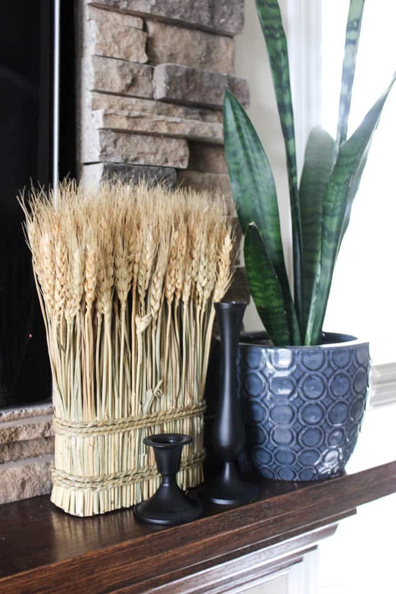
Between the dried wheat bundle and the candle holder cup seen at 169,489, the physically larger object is the dried wheat bundle.
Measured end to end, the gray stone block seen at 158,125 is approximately 15.8 centimeters.
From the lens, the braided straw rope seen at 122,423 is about 105.5 centimeters away.
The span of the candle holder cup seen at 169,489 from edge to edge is 6.6 centimeters.
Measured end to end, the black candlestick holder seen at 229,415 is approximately 22.5 centimeters.
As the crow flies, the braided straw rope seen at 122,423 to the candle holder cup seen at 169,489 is 8.6 centimeters.
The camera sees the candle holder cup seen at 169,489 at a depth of 104.5 centimeters.
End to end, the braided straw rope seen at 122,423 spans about 16.0 centimeters.
